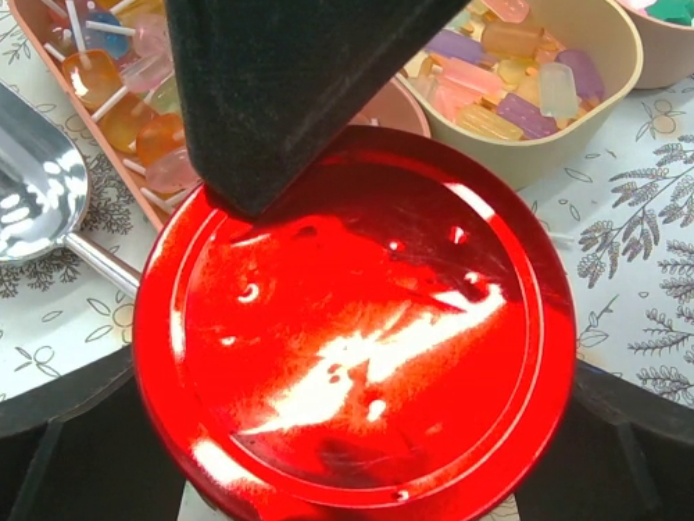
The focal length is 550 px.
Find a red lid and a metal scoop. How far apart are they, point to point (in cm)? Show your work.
Red lid: at (356, 353), depth ≈ 7.7 cm
Metal scoop: at (4, 178), depth ≈ 20.3 cm
Difference in the image plane ≈ 13.9 cm
Depth difference = 20.3 - 7.7 = 12.6 cm
Distance = sqrt(difference in the image plane^2 + depth difference^2) = sqrt(13.9^2 + 12.6^2) = 18.8 cm
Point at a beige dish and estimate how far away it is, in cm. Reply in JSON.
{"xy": [580, 15], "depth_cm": 23.6}
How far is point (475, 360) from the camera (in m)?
0.075
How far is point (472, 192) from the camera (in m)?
0.084
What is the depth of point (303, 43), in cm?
6.6
